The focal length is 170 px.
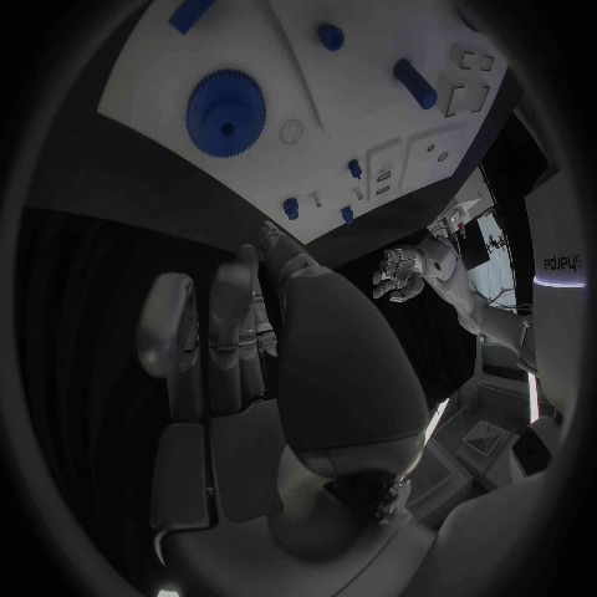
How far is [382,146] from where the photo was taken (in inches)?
6.49

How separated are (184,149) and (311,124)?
119mm

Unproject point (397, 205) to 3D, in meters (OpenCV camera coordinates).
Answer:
(0.249, -0.179, 0.338)

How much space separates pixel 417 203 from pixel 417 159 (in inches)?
8.24

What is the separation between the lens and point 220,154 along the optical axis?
113 millimetres

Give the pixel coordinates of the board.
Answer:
[373,112]

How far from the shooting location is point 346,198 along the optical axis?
0.265 meters

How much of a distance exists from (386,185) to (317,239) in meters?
0.187

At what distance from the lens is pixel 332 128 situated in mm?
130

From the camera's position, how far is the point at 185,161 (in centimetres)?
11.7

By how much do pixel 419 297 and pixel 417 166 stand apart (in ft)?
3.602

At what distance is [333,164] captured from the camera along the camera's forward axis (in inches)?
7.37

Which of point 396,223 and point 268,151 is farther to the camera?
point 396,223

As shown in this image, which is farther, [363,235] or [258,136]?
[363,235]

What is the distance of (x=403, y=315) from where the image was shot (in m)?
0.975

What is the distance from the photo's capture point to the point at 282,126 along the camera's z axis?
0.123 meters

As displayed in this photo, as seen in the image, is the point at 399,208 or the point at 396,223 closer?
the point at 399,208

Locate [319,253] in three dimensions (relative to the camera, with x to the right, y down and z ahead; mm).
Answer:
(72, -104, 477)
